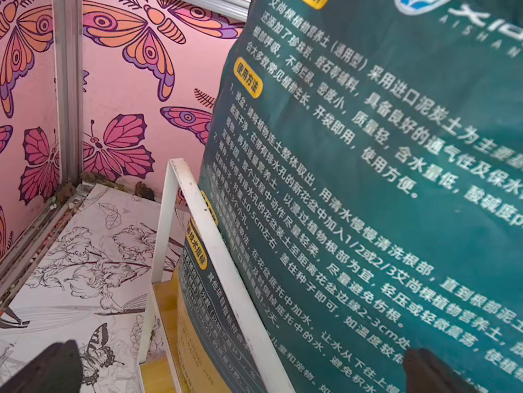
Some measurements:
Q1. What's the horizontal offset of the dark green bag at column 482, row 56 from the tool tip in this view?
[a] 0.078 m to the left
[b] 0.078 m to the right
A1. [b] 0.078 m to the right

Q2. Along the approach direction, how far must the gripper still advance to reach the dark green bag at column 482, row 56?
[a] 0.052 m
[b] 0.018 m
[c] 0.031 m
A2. [a] 0.052 m

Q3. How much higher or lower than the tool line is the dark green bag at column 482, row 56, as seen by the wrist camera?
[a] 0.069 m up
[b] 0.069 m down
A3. [a] 0.069 m up

